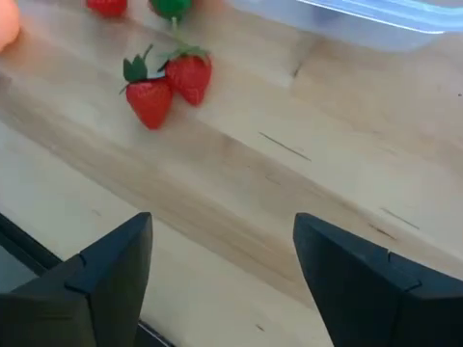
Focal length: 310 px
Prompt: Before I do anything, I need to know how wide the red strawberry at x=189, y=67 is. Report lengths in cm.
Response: 2.8 cm

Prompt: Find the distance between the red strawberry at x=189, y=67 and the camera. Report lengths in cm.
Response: 20.6 cm

